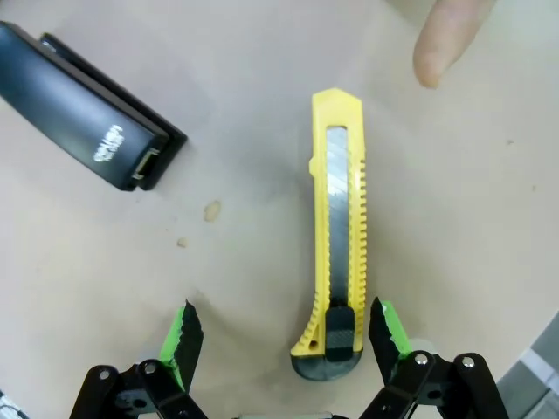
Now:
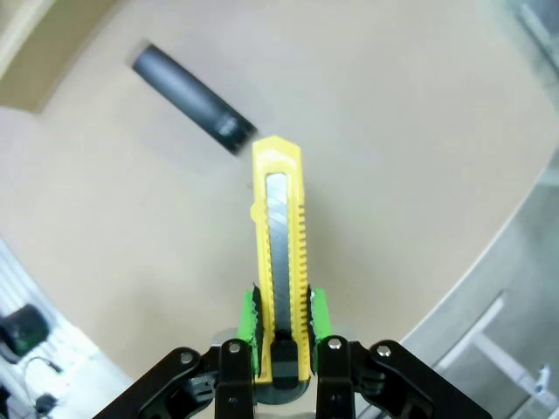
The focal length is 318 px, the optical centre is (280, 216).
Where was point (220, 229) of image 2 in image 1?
[141, 307]
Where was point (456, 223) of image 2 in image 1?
[534, 266]
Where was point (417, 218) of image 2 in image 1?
[481, 269]
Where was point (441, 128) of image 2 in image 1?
[518, 108]
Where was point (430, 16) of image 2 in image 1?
out of view
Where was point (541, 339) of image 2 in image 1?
out of view
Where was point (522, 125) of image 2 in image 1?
out of view
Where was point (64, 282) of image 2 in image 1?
out of view
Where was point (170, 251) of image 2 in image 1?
[83, 334]
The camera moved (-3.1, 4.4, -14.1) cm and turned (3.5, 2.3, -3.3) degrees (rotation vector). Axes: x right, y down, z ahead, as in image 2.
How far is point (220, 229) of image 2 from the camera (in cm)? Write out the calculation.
Same point in image 1: (141, 307)
Lens distortion: too large to triangulate
Depth ≈ 29.7 cm
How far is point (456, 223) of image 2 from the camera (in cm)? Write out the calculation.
Same point in image 1: (534, 266)
Lens distortion: too large to triangulate
Depth ≈ 29.9 cm
